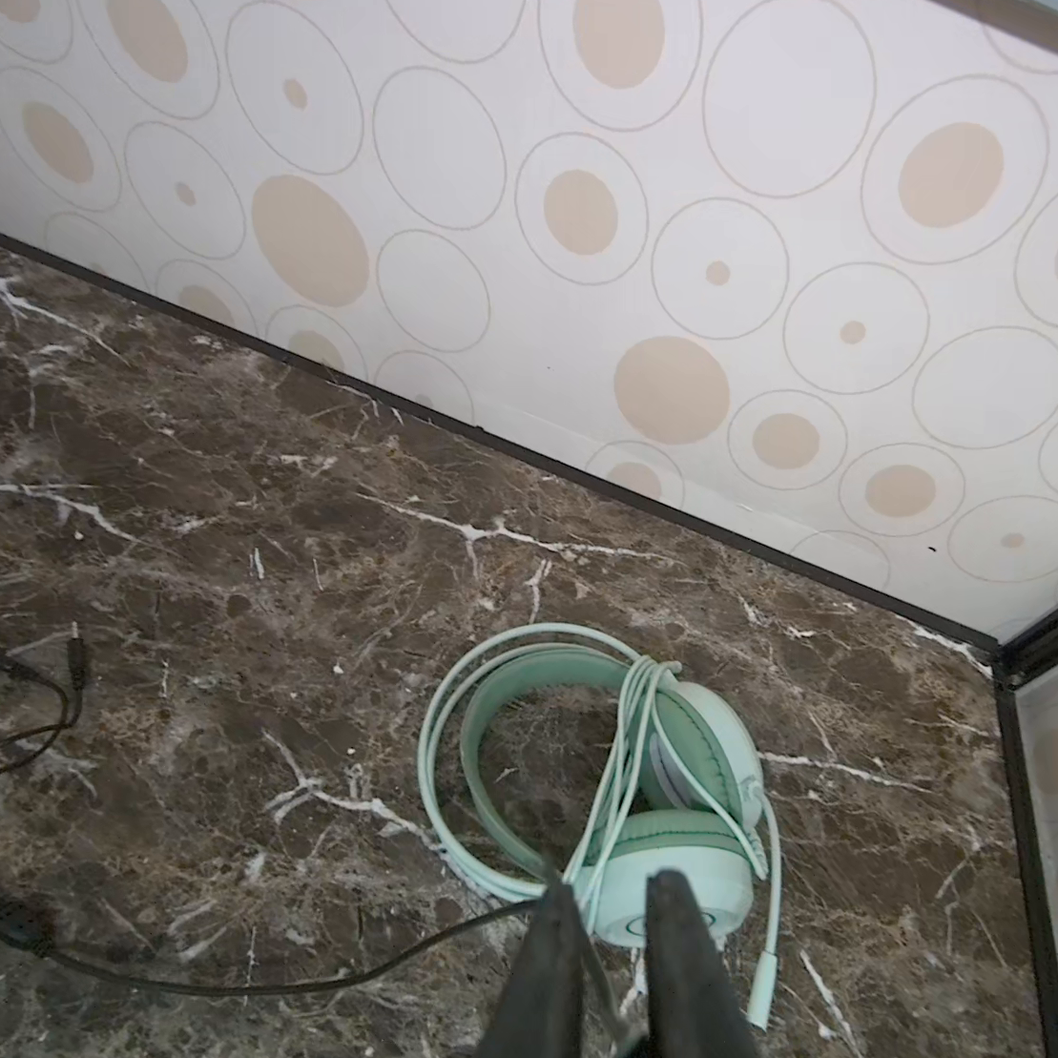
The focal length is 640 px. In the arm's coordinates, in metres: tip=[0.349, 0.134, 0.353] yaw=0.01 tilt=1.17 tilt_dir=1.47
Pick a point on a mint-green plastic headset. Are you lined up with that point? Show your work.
Mint-green plastic headset: at (684, 757)
Where the gripper would land, going straight down: (461, 1053)
Offset right in the image ~ 0.107 m
Offset up in the image ~ 0.129 m
Image right, in the arm's axes = (cos(yaw), sin(yaw)) = (cos(0.01), sin(0.01)) = (1.000, 0.010)
Image up, in the arm's axes = (-sin(yaw), cos(yaw)) = (-0.010, 1.000)
Move = offset right * image right + offset up * image up = 0.107 * (1.000, 0.010) + 0.129 * (-0.010, 1.000) = (0.106, 0.130) m
New position = tip + move = (0.349, 0.134) + (0.106, 0.130) = (0.455, 0.264) m
Length of the move = sqrt(0.106**2 + 0.130**2) = 0.168 m
Lined up (within 0.02 m)? 0.168 >= 0.02, so no
